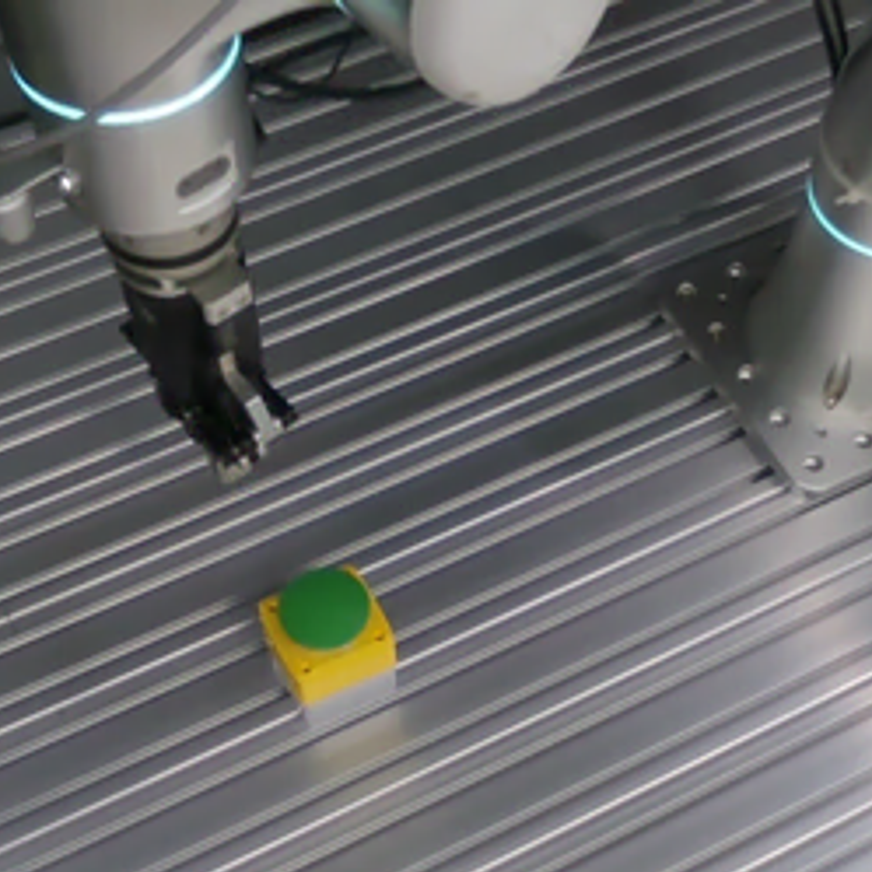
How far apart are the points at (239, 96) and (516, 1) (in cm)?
16.8
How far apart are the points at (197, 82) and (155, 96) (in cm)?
2.0
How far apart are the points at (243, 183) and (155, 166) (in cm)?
5.7
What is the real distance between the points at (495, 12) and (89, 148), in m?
0.20
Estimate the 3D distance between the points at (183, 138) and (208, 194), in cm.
3.7
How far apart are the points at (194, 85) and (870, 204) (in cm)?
52.4
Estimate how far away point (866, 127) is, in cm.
101.2
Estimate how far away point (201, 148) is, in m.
0.72
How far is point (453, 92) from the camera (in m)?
0.65
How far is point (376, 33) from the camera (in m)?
0.65
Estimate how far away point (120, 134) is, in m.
0.70
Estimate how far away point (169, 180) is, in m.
0.72
